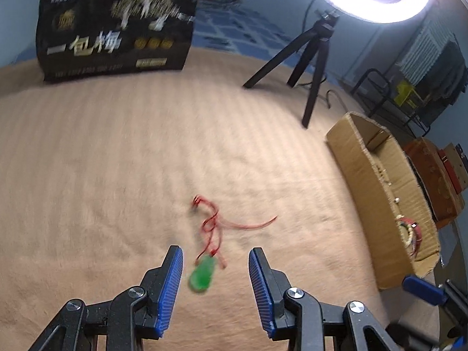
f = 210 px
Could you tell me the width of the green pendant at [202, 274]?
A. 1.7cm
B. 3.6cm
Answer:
A
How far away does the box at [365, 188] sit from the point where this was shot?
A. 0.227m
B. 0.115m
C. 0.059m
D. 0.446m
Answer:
A
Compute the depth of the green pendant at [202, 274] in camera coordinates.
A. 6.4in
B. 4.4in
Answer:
A
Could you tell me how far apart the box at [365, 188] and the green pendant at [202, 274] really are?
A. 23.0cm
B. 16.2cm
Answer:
A
